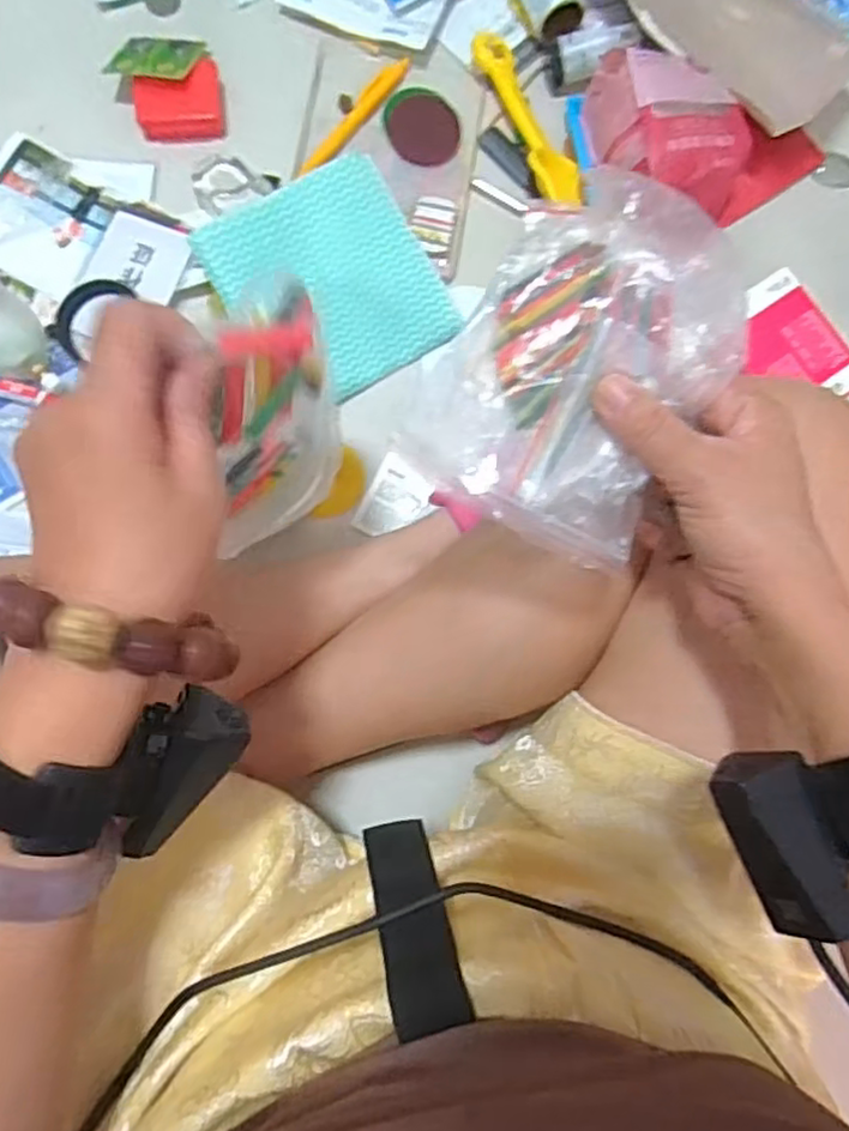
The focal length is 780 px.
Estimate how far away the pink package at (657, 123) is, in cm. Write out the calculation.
Edges: (588, 85), (748, 161)
Actual span ≈ 13.3 cm
Span in pixels = sqrt((748 - 588)^2 + (161 - 85)^2) = 177 px
Depth = focal length * actual span / span in pixels = 780 * 13.3 / 177 = 58.6 cm
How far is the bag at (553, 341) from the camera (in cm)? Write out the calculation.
Edges: (681, 193), (490, 519)
Actual span ≈ 15.7 cm
Span in pixels = sqrt((681 - 490)^2 + (519 - 193)^2) = 378 px
Depth = focal length * actual span / span in pixels = 780 * 15.7 / 378 = 32.4 cm
